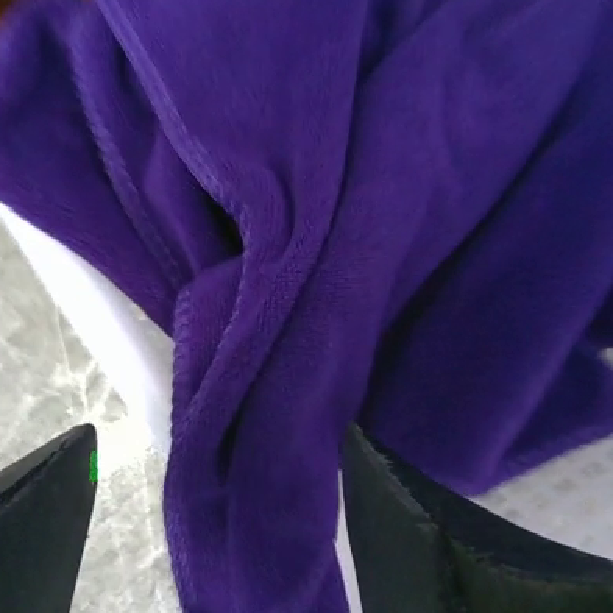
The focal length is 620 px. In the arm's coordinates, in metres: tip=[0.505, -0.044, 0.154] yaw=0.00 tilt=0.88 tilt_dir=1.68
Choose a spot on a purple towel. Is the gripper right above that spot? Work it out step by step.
Purple towel: at (390, 212)
Going straight down, the gripper lands at: (218, 440)
Error right in the picture ≈ 0.043 m
Error up in the picture ≈ 0.058 m
Picture right, in the arm's axes = (cos(yaw), sin(yaw)) = (cos(0.00), sin(0.00)) = (1.000, 0.000)
Picture up, in the arm's axes = (-sin(yaw), cos(yaw)) = (0.000, 1.000)
Move = error right · picture right + error up · picture up = 0.043 · (1.000, 0.000) + 0.058 · (0.000, 1.000) = (0.043, 0.058) m
Target = tip + move = (0.505, -0.044) + (0.043, 0.058) = (0.548, 0.014) m
Length of the move = √(0.043² + 0.058²) = 0.072 m
Lined up (within 0.02 m)? 0.072 ≥ 0.02, so no
